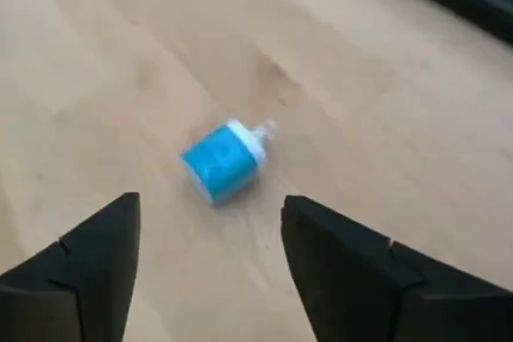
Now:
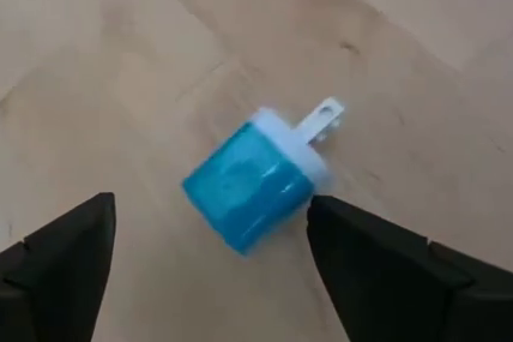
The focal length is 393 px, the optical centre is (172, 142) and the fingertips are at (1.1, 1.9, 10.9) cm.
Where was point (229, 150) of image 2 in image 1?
[213, 139]
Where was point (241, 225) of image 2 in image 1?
[216, 176]
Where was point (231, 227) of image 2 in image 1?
[211, 177]
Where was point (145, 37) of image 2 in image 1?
[161, 85]
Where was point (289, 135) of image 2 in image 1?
[246, 134]
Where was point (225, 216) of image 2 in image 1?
[206, 171]
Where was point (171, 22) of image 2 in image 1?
[179, 78]
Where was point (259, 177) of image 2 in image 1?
[228, 153]
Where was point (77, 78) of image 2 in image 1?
[114, 103]
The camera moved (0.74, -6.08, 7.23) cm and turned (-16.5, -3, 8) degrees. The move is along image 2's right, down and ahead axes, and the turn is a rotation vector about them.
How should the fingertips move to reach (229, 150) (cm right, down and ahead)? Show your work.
In image 1: (213, 139)
Lens distortion: small
Without the rotation = (213, 139) rotated by (16.5, 3, -8) degrees = (227, 15)
Shift in y = 15 - 150 = -135 px
Pixels from centre = 15 - 142 = -127 px
Depth = (focal length * move down - pixels from centre * move ahead) / shift = (393 * (-6.08) - (-127) * 7.23) / (-135) = (-2389.44 - (-918.21)) / (-135) = -1471.23 / (-135) = 10.9 cm
Right of the camera = (x - centre x) * depth / focal length = (229 - 172) * 10.9 / 393 = 1.6 cm
Down from the camera = (y - centre y) * depth / focal length = (150 - 142) * 10.9 / 393 = 0.2 cm
From the fingertips = (right, down, depth) - fingertips = (1.6, 0.2, 10.9) - (1.1, 1.9, 10.9) = (0.5, -1.7, 0.0) cm
Between the fingers? maybe
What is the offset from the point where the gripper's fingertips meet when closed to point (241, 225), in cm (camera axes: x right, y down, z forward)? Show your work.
In image 1: (216, 176)
Lens distortion: small
Without the rotation = (216, 176) rotated by (16.5, 3, -8) degrees = (234, 54)
Shift in y = 54 - 225 = -171 px
Pixels from centre = 54 - 142 = -88 px
Depth = (focal length * move down - pixels from centre * move ahead) / shift = (393 * (-6.08) - (-88) * 7.23) / (-171) = (-2389.44 - (-636.24)) / (-171) = -1753.2 / (-171) = 10.3 cm
Right of the camera = (x - centre x) * depth / focal length = (241 - 172) * 10.3 / 393 = 1.8 cm
Down from the camera = (y - centre y) * depth / focal length = (225 - 142) * 10.3 / 393 = 2.2 cm
From the fingertips = (right, down, depth) - fingertips = (1.8, 2.2, 10.3) - (1.1, 1.9, 10.9) = (0.7, 0.3, -0.6) cm
Between the fingers? yes
